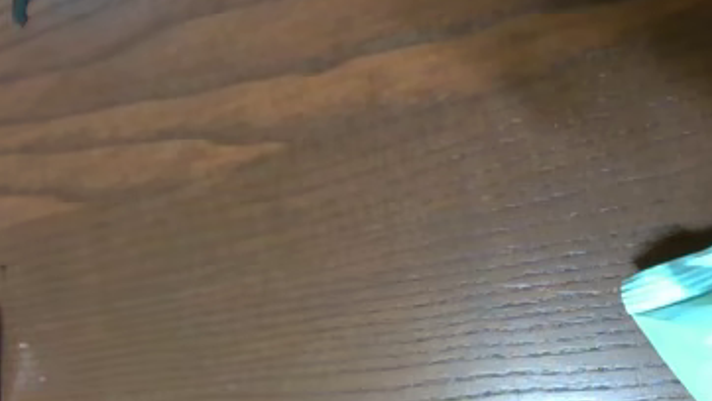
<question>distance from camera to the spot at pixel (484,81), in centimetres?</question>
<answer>Estimated at 18.0 centimetres.</answer>
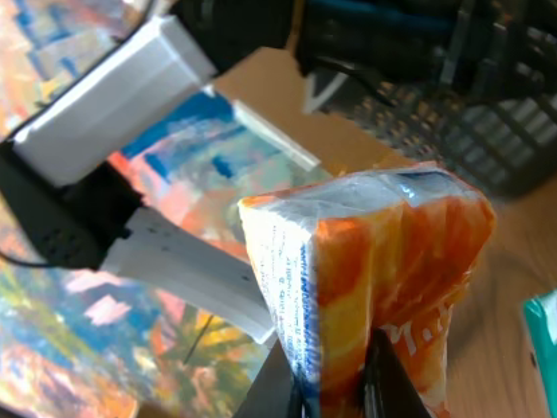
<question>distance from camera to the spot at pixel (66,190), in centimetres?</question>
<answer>Estimated at 39.5 centimetres.</answer>
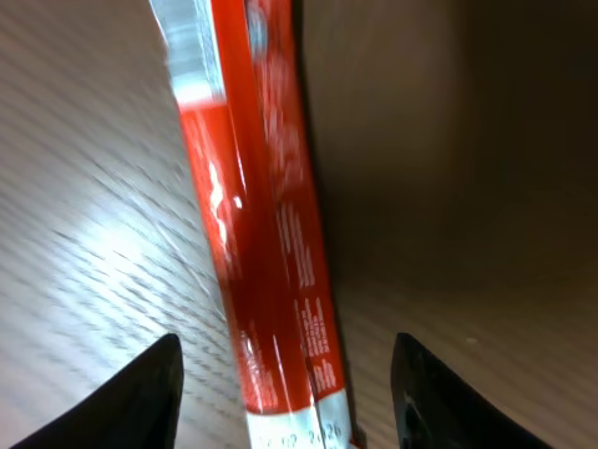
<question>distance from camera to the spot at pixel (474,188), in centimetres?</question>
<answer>Estimated at 11.8 centimetres.</answer>
